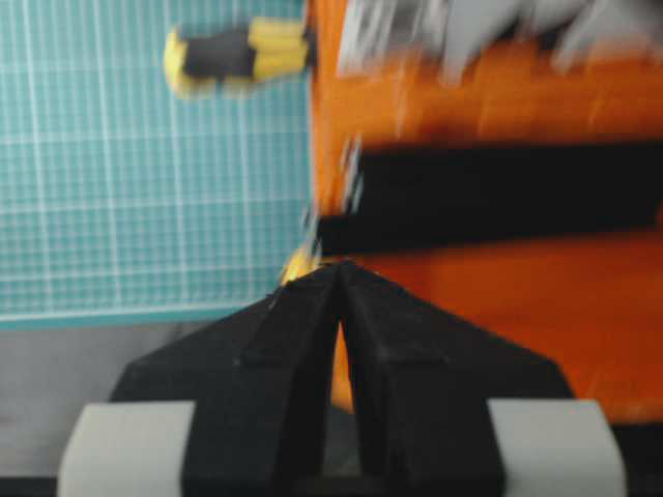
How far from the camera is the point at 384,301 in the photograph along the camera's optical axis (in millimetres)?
116

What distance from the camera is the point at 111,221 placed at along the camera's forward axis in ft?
1.60

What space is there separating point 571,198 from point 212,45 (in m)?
0.17

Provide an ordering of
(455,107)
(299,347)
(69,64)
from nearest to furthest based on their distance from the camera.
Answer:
(299,347)
(455,107)
(69,64)

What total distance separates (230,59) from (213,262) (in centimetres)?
21.5

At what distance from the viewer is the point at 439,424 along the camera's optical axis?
77mm

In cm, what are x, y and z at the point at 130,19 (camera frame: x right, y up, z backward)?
(-14.0, 17.0, -47.6)

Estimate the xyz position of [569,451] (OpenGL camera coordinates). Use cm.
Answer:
(2.2, -1.7, -6.0)

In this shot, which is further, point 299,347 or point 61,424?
point 61,424

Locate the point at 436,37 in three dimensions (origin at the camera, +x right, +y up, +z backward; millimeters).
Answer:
(36, 73, -222)

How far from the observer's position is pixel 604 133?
8.79 inches

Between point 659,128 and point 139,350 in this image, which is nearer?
point 659,128

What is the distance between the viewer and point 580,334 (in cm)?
24.4

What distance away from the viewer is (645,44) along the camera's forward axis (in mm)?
217

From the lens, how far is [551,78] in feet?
0.70

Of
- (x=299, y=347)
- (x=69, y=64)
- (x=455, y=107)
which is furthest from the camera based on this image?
(x=69, y=64)

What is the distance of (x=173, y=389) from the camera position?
3.19 inches

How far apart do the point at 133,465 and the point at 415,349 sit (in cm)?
4.4

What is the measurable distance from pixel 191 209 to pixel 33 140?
4.79 inches

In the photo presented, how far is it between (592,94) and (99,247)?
1.227ft

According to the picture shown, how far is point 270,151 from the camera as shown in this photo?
0.49 m

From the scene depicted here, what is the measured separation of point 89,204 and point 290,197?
0.476 ft
